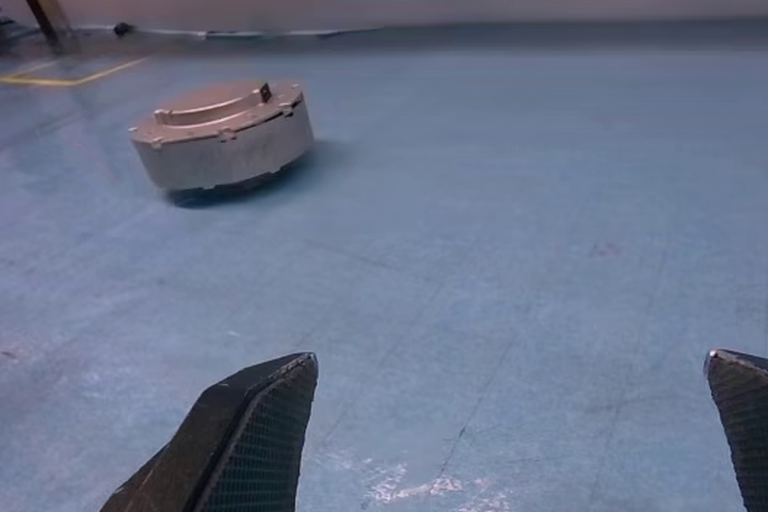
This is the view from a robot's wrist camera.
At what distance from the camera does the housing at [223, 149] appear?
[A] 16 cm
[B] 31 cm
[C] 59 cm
[B]
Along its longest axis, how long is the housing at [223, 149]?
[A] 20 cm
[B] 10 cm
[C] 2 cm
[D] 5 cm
[B]
